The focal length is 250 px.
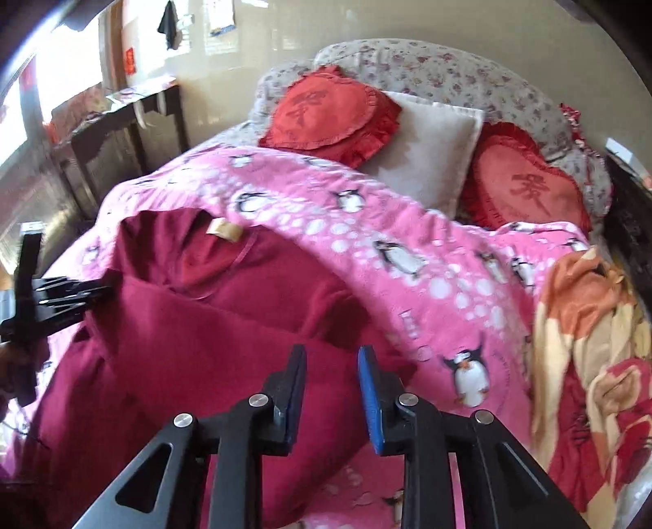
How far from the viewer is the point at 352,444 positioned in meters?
0.14

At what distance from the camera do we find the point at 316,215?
260mm

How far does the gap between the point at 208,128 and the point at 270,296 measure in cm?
169.8

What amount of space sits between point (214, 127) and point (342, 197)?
1538 millimetres

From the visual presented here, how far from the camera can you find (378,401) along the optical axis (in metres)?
0.08

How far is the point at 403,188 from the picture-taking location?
0.55 metres

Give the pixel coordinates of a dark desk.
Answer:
(122, 122)

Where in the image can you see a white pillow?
(432,151)

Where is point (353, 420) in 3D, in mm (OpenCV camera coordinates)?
(16, 82, 140)

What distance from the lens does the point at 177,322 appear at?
0.641ft

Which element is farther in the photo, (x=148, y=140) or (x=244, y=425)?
(x=148, y=140)

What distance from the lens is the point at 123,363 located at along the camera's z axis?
0.640 ft

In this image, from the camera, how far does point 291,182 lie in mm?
324

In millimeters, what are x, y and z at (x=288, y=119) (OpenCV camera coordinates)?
(-109, -471, 579)

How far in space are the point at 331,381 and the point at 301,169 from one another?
1.005 ft

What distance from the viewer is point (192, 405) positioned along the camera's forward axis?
0.577 ft

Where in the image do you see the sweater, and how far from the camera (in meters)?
(212, 326), 0.186 meters

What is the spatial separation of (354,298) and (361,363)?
0.09 meters

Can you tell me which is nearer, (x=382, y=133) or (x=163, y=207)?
(x=163, y=207)

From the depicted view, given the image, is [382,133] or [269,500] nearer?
[269,500]
